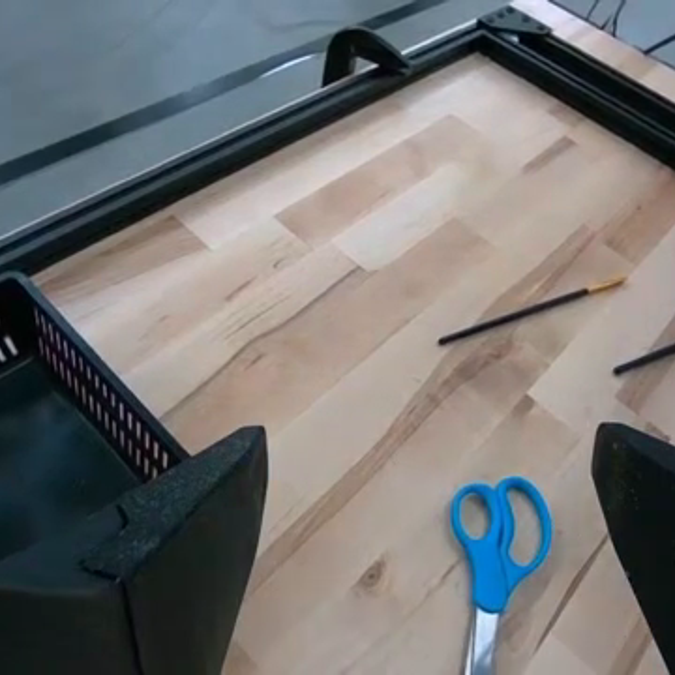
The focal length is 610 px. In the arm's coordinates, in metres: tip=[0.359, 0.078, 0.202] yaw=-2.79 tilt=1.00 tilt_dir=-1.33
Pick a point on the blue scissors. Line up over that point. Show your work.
Blue scissors: pixel (497, 572)
Where the gripper would land: (319, 660)
Gap right in the image ≈ 0.089 m
Gap up in the image ≈ 0.042 m
Image right, in the arm's axes = (cos(yaw), sin(yaw)) = (cos(-2.79), sin(-2.79)) = (-0.939, -0.344)
Image up, in the arm's axes = (-sin(yaw), cos(yaw)) = (0.344, -0.939)
Move = gap right × image right + gap up × image up = 0.089 × (-0.939, -0.344) + 0.042 × (0.344, -0.939) = (-0.069, -0.070) m
Goal = tip + move = (0.359, 0.078) + (-0.069, -0.070) = (0.290, 0.008) m
Distance to move = √((-0.069)² + (-0.070)²) = 0.098 m
Lined up before moving (within 0.02 m)? 0.098 ≥ 0.02, so no
